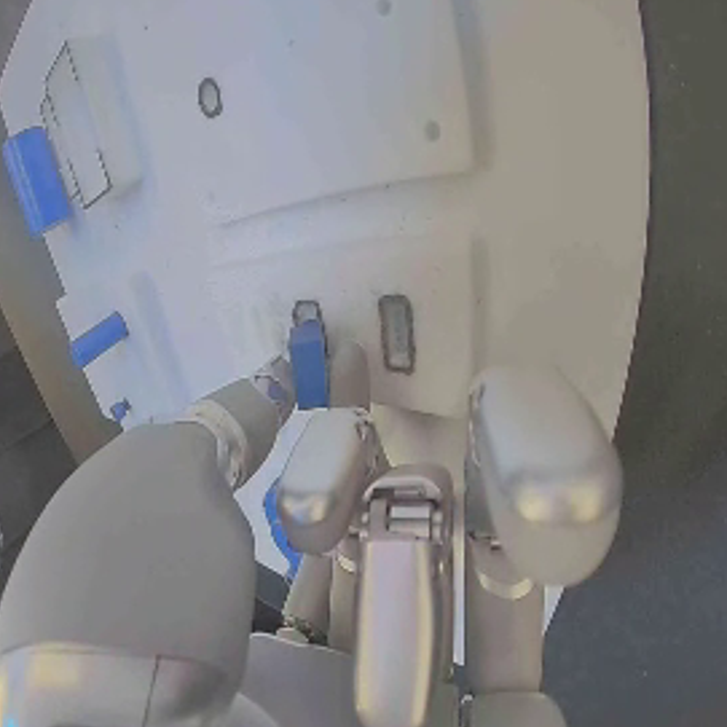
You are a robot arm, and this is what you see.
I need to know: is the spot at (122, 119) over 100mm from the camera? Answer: yep
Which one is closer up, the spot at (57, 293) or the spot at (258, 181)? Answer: Going with the spot at (258, 181).
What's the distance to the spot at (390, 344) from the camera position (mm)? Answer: 133mm or so.
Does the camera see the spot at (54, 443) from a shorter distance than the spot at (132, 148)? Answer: nope
